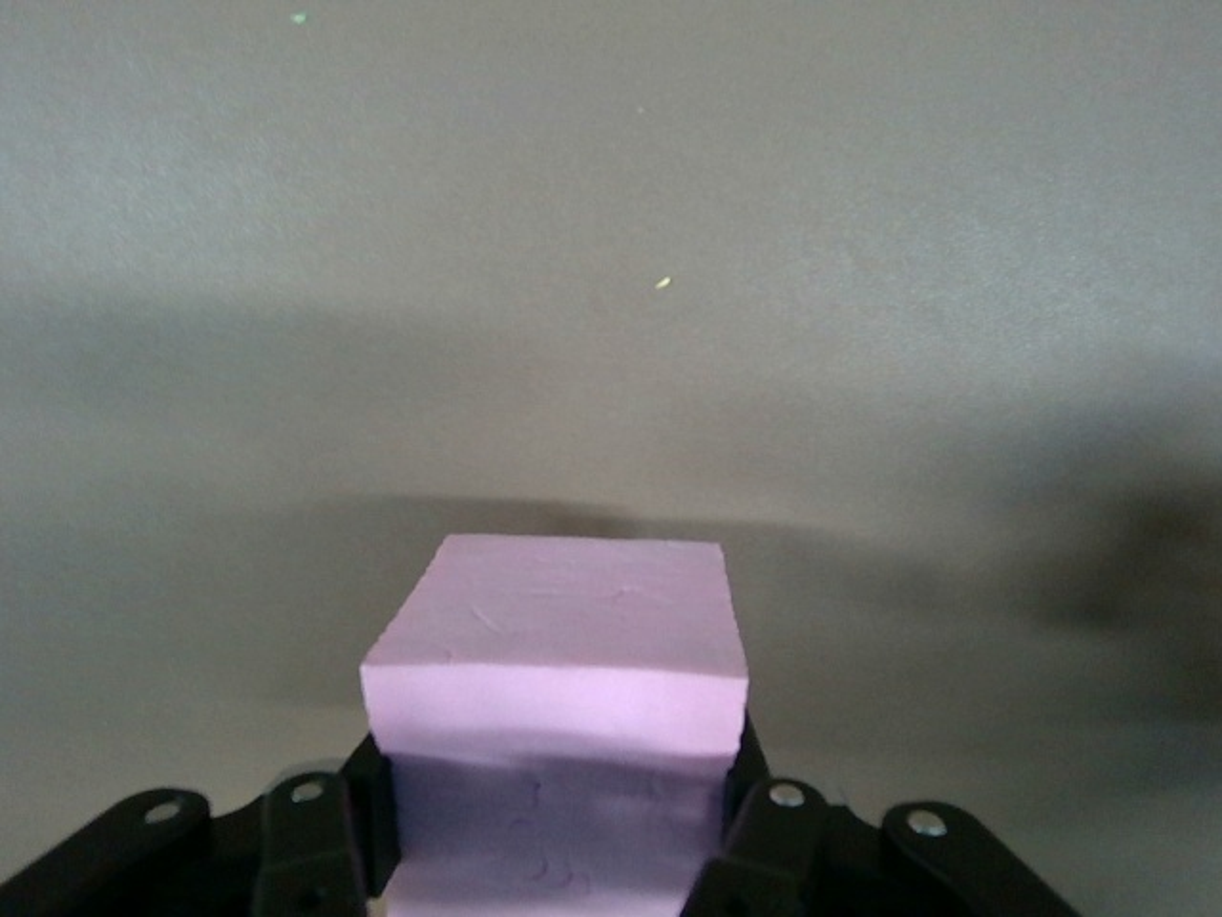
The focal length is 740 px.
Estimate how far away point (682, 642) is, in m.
0.129
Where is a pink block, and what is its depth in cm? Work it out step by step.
Location: (554, 682)
Opposite edges: (371, 725), (741, 725)
Size in the image = 741 − 371 = 370 px
Real size ≈ 6.3 cm
Depth = focal length × real size ÷ size in the image = 740 × 6.3 ÷ 370 = 12.6 cm
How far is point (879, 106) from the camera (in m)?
0.204
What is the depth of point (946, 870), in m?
0.096
